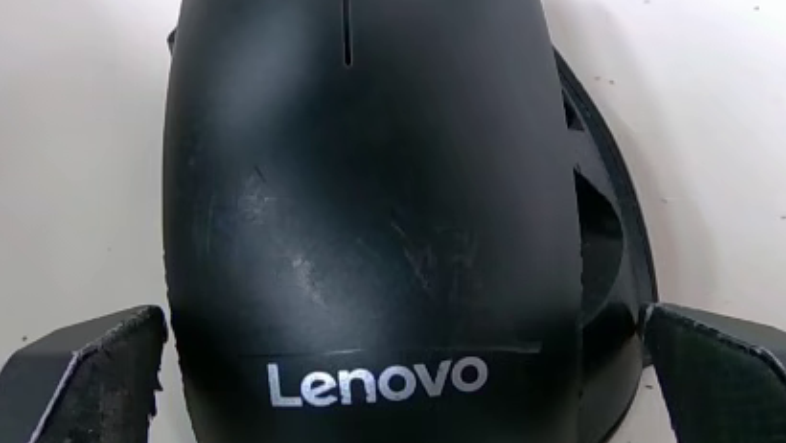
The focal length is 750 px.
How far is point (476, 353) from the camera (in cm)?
8.9
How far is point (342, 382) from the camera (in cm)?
9.0
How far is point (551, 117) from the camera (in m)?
0.107
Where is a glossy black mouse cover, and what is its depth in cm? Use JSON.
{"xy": [392, 190], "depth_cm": 9.6}
